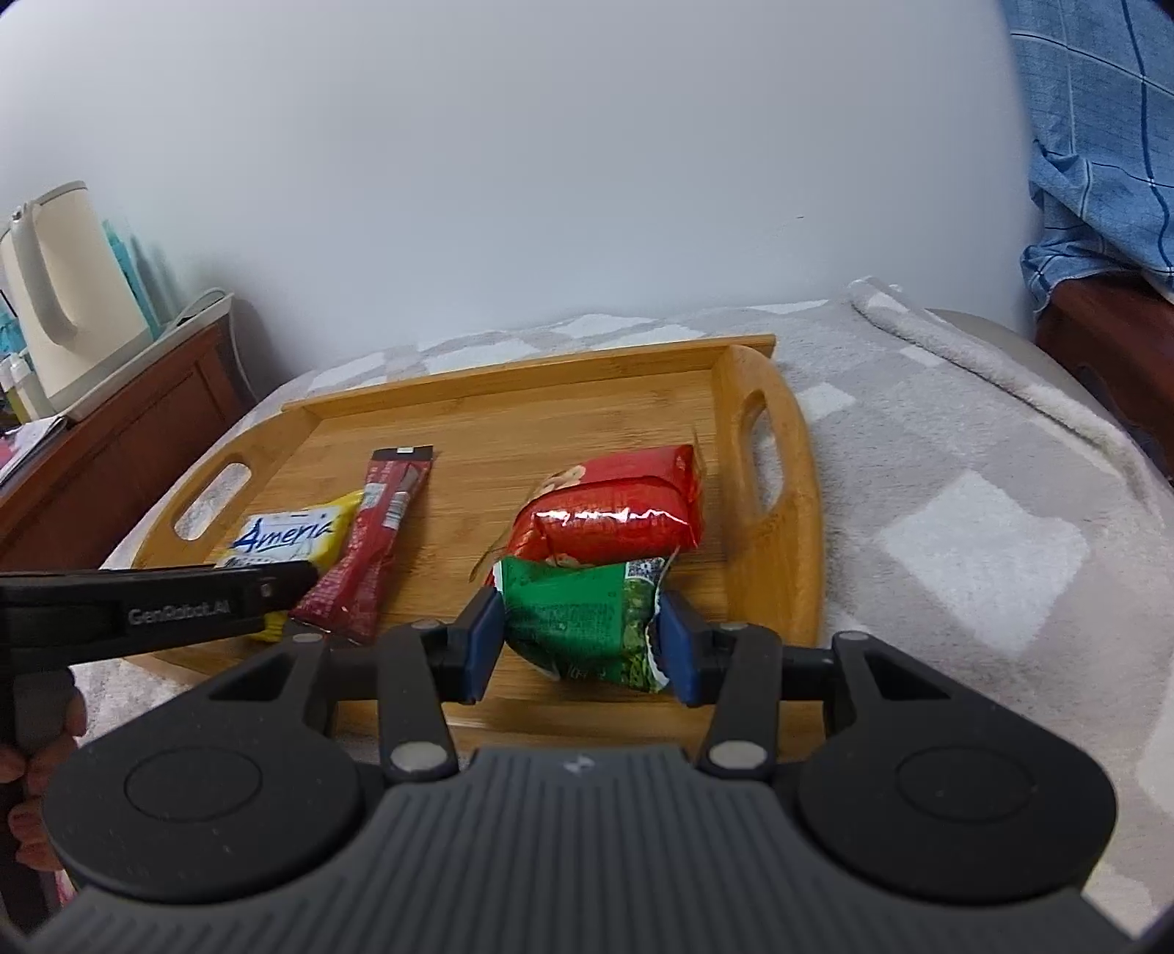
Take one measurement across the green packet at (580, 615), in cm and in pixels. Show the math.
True span ≈ 3.0 cm
Edge pixels: (580, 678), (581, 568)
Span in the image = √((581 − 580)² + (678 − 568)²) = 110 px
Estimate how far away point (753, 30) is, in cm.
35.9
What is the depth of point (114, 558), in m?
0.361
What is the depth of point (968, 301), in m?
0.459
